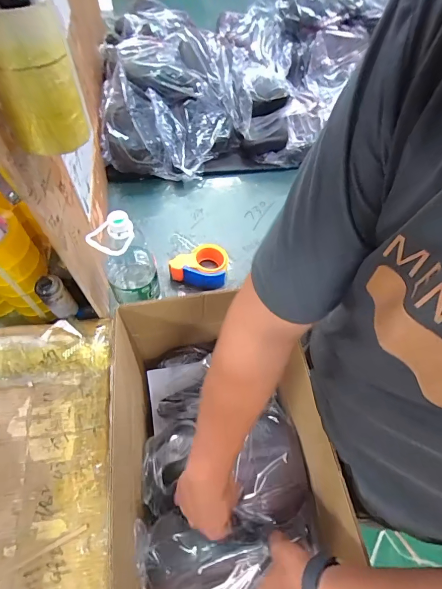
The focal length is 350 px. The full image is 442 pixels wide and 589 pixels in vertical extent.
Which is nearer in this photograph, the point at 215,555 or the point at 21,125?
the point at 21,125

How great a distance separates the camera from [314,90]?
1.060 meters

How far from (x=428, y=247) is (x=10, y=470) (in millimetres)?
710

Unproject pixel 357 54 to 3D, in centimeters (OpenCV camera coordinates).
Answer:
(41.3, -72.8, 105.7)

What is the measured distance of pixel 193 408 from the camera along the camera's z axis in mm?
729

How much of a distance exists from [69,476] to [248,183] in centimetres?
85.9

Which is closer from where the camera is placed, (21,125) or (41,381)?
(21,125)

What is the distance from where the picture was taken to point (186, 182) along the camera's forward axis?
3.361 feet

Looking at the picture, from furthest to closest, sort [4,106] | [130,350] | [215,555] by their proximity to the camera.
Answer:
[130,350]
[215,555]
[4,106]

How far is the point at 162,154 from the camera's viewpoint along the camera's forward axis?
3.287 feet

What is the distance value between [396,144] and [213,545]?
60.1cm

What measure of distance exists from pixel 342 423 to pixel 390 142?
11.96 inches

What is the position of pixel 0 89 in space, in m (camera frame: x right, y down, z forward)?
(-0.229, -0.213, 0.362)

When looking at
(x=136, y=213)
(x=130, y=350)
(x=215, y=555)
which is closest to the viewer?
(x=215, y=555)

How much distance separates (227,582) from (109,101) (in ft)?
3.583

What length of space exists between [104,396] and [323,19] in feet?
3.968

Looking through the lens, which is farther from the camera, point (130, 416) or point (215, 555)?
point (130, 416)

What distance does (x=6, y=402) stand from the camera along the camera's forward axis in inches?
25.45

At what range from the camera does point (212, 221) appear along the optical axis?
0.983 meters

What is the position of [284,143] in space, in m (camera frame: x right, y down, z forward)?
(0.189, -0.452, 1.043)

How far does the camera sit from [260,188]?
1039mm

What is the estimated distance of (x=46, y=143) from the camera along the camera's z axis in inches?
15.61

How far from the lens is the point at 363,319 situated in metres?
0.297
